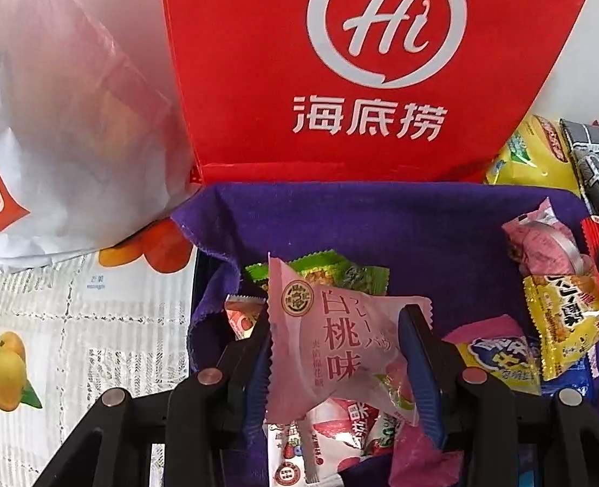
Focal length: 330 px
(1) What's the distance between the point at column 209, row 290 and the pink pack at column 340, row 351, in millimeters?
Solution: 104
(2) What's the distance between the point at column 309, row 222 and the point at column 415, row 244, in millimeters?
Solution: 81
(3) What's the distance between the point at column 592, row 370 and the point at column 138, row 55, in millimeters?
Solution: 466
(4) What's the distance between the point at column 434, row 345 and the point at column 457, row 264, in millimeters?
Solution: 165
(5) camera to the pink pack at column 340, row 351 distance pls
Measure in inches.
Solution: 4.0
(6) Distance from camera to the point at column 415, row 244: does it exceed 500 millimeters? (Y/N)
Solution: N
